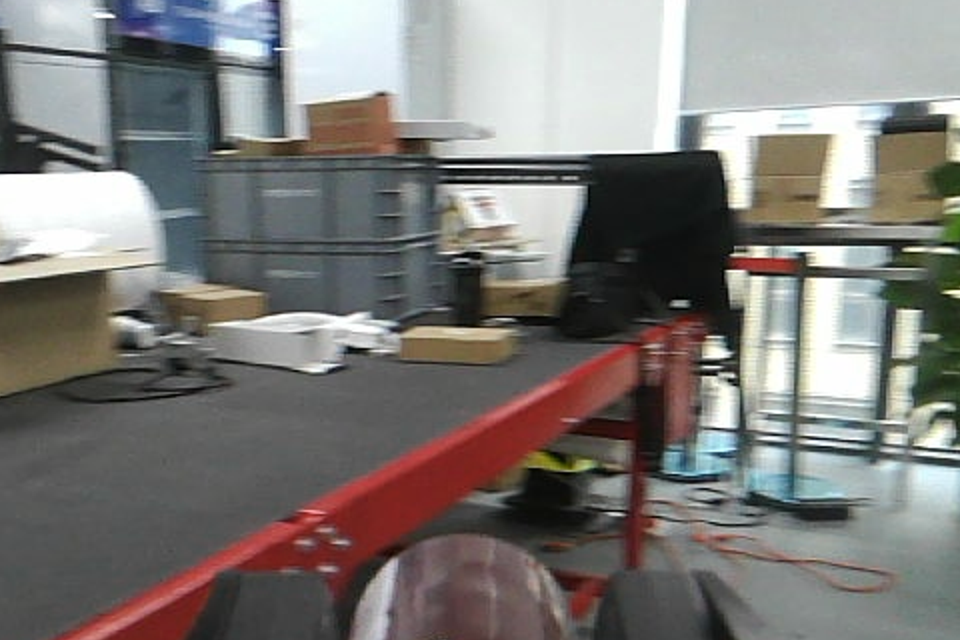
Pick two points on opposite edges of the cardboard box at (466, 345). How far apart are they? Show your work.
Physical size ~ 21.8 cm
Opposite edges: (403, 345), (515, 345)
Size in pixels = 515 - 403 = 112 px
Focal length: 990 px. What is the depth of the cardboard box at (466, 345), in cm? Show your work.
Depth = focal length * physical size / size in pixels = 990 * 21.8 / 112 = 192.7 cm
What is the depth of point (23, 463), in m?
1.352
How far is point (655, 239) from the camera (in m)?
2.281
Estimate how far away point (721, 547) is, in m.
2.674
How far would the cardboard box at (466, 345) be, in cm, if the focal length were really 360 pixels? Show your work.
Depth = focal length * physical size / size in pixels = 360 * 21.8 / 112 = 70.1 cm
